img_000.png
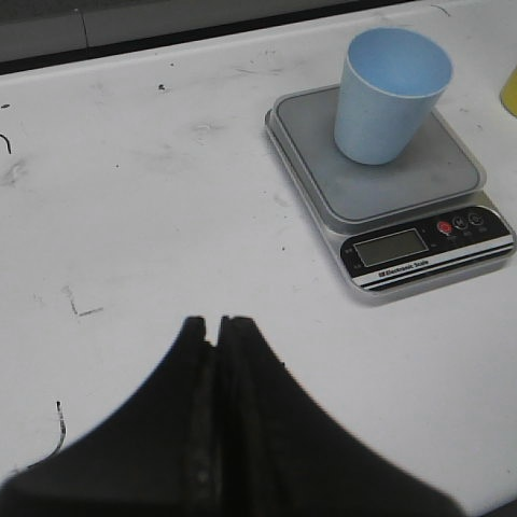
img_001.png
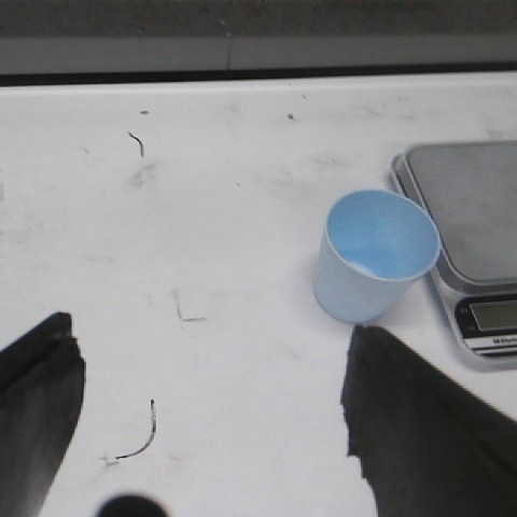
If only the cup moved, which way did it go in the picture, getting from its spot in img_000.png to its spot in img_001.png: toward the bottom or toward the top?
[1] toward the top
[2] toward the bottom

[2] toward the bottom

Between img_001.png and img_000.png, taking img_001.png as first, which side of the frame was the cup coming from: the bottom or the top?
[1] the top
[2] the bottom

[2] the bottom

